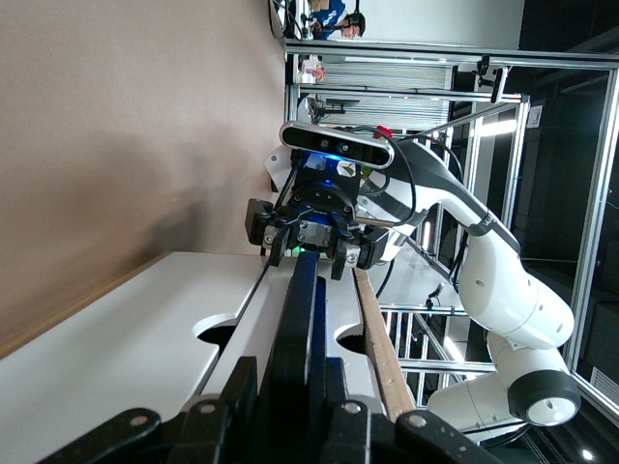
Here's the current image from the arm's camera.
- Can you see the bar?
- Yep
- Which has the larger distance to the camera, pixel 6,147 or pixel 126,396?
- Pixel 6,147
